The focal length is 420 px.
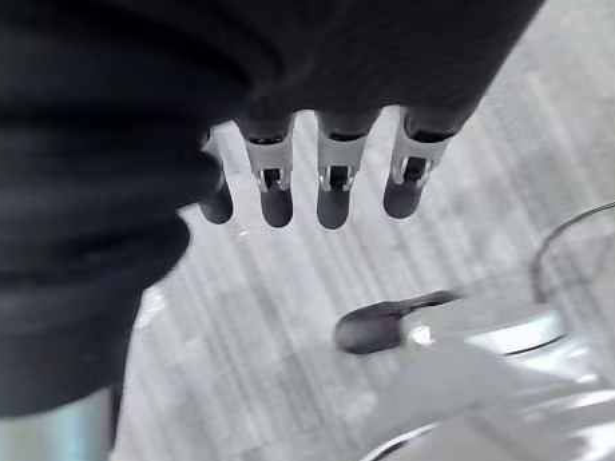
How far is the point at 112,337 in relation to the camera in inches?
2.55

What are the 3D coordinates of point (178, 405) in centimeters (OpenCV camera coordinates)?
(-20.2, 27.5, 63.2)

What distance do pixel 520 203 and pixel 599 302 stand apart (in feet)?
0.535

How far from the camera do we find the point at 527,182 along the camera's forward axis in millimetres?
602

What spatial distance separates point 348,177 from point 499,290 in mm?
485

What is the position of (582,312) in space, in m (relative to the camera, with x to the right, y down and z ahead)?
(0.361, 0.110, 0.587)

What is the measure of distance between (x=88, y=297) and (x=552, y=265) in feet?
2.111

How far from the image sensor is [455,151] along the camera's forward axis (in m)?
0.609

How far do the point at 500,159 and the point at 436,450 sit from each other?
50.6 centimetres

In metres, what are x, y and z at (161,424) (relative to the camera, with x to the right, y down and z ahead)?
(-0.233, 0.309, 0.637)

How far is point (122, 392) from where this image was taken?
8.2 cm

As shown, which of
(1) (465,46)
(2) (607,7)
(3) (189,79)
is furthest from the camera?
(2) (607,7)

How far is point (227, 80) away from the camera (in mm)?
66

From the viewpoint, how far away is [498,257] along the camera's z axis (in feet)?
1.960

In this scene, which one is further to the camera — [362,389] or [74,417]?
[362,389]

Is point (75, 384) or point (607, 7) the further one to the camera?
point (607, 7)

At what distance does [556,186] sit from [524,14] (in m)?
0.589

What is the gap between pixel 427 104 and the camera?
0.373ft

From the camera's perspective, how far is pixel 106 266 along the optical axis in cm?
5.8

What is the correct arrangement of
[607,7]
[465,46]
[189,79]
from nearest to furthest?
[189,79], [465,46], [607,7]

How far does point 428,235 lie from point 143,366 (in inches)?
18.66

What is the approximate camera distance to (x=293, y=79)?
0.086 meters
